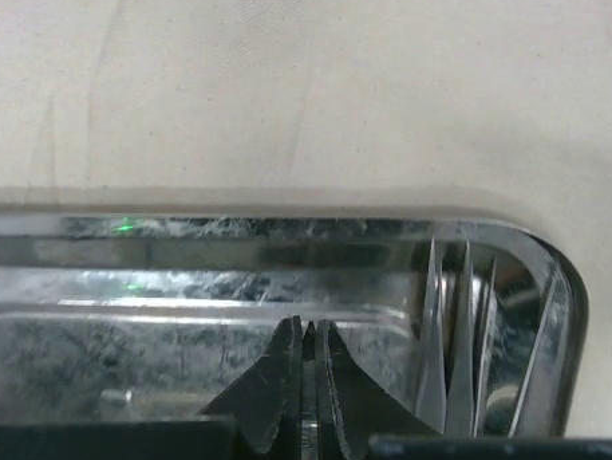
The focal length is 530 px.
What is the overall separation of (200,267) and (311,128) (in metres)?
0.055

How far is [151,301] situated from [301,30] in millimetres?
95

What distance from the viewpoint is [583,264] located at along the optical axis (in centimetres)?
15.2

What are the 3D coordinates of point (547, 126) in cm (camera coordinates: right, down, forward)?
(6.4, -2.7, 14.1)

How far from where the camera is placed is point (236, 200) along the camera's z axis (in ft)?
0.515

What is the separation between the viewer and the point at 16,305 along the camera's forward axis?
17.7cm

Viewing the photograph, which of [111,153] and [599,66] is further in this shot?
[111,153]

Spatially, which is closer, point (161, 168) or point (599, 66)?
point (599, 66)

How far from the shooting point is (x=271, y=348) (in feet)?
0.383

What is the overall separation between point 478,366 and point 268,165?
9.2cm

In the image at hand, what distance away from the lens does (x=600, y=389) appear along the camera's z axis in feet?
0.541

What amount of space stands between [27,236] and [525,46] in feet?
0.507

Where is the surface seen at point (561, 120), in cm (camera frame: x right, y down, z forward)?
(6.8, -2.9, 14.0)

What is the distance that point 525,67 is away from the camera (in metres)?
0.137

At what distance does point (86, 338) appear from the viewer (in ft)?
0.586

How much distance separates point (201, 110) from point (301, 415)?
96mm

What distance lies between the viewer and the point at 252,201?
0.513ft

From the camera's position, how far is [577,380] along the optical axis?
0.541 ft

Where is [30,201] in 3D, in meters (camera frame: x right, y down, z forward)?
(-0.085, -0.009, 0.164)

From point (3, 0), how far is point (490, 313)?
16.3 cm
